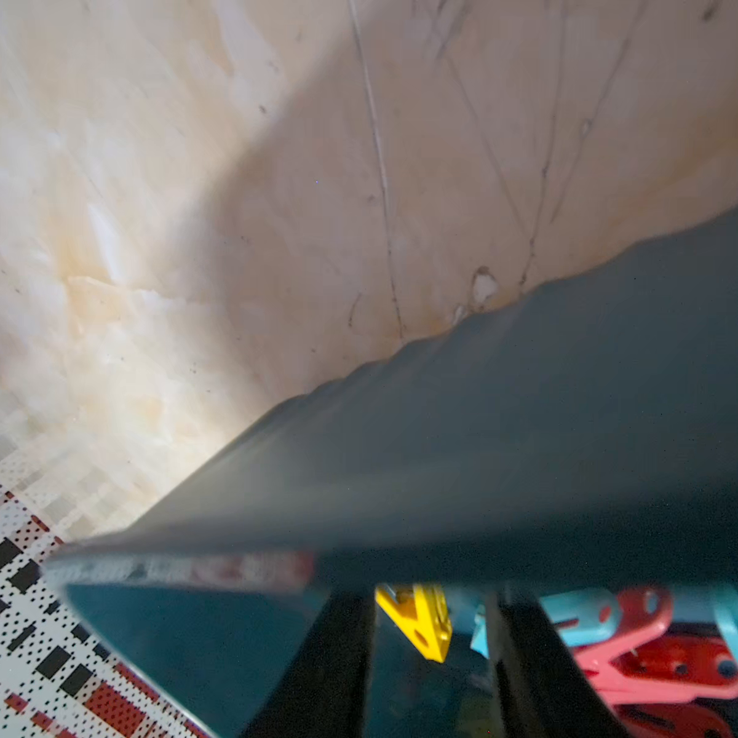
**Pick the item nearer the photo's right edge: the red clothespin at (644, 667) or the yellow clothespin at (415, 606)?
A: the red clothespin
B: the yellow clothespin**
A

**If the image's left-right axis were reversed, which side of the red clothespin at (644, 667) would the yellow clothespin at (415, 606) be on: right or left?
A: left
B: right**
B

